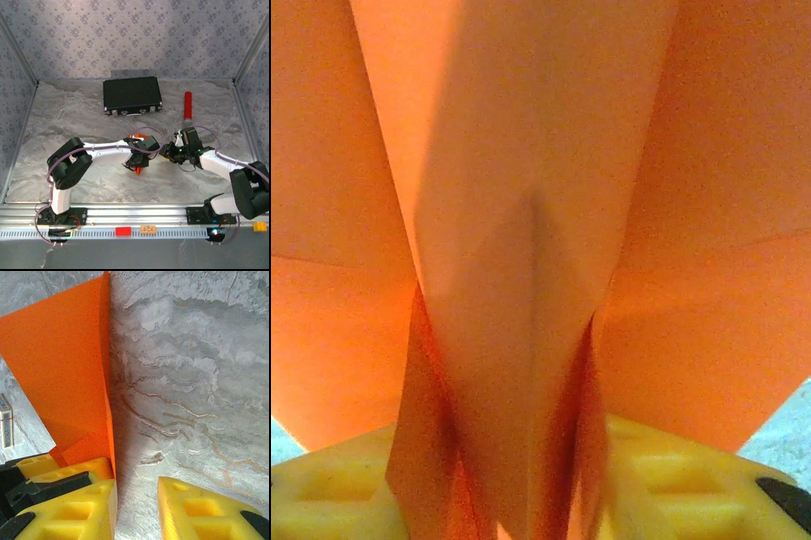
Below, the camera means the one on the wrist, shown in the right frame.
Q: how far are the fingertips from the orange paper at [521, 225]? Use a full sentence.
From the end effector fingertips to the orange paper at [521, 225] it is 5 cm.
